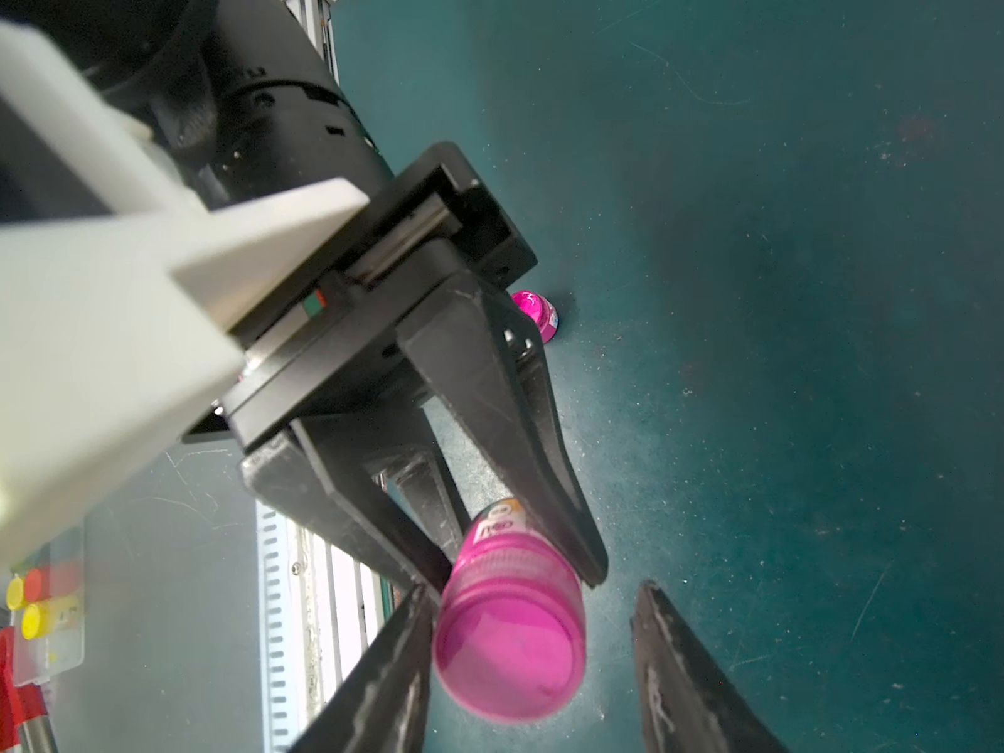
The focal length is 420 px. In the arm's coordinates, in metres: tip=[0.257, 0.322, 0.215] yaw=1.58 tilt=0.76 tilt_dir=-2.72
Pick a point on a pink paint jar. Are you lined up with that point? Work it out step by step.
Pink paint jar: pixel (509, 639)
Where the gripper would land if lowered vertically: (526, 608)
Gap right in the picture ≈ 0.000 m
Gap up in the picture ≈ -0.003 m
Picture right, in the arm's axes = (cos(yaw), sin(yaw)) = (cos(1.58), sin(1.58)) = (-0.009, 1.000)
Picture up, in the arm's axes = (-sin(yaw), cos(yaw)) = (-1.000, -0.009)
Move = gap right × picture right + gap up × picture up = 0.000 × (-0.009, 1.000) + (-0.003) × (-1.000, -0.009) = (0.003, 0.000) m
Goal = tip + move = (0.257, 0.322) + (0.003, 0.000) = (0.260, 0.322) m
Length of the move = √(0.003² + 0.000²) = 0.003 m
Lined up (within 0.02 m)? 0.003 < 0.02, so yes
